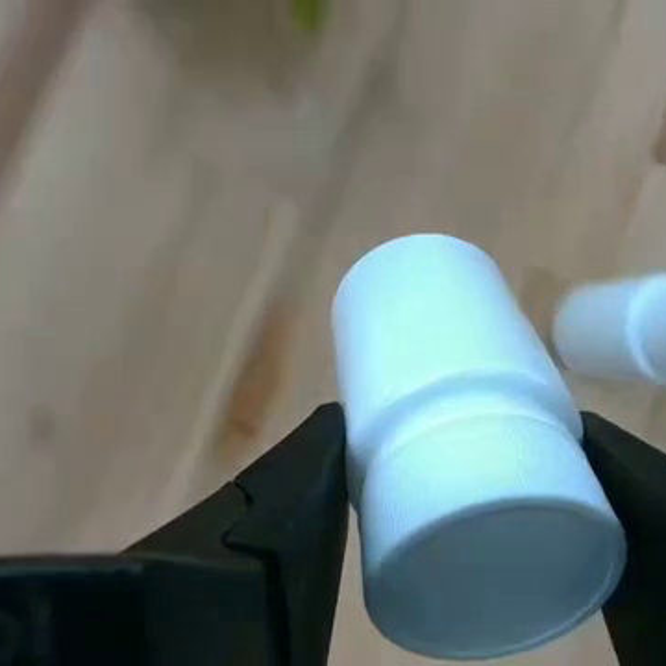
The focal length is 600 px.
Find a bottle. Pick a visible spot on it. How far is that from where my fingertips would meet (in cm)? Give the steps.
Where the fingertips would meet: at (470, 442), depth ≈ 11.0 cm
Bottle: at (487, 518), depth ≈ 7.2 cm
Ahead = object depth - fingertip depth = 7.2 - 11.0 = -3.8 cm
Right of the fingertips ≈ -0.1 cm
Down from the fingertips ≈ 0.3 cm
Total distance = √(ahead² + right² + down²) = √((-3.8)² + (-0.1)² + 0.3²) = 3.8 cm
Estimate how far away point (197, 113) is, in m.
0.21
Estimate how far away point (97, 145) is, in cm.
20.3
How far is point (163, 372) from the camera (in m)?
0.22
